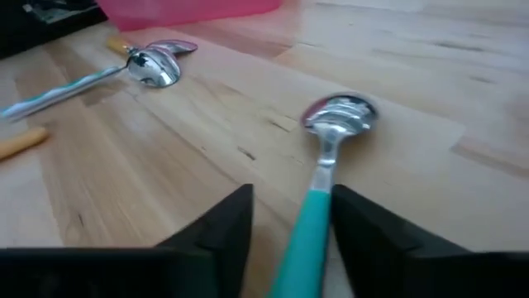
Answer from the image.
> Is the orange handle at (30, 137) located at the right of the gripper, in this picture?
No
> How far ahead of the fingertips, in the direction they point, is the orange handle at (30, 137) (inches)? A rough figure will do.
3 inches
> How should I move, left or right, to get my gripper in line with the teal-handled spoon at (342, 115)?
Right
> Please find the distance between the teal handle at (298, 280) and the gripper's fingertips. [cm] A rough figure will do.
4 centimetres
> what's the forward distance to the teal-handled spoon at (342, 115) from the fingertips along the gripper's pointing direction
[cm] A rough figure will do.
4 centimetres
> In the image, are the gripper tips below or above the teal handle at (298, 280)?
Above
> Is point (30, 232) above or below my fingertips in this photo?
Below
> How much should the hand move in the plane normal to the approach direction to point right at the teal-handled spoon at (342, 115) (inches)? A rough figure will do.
1 inch right and 1 inch up
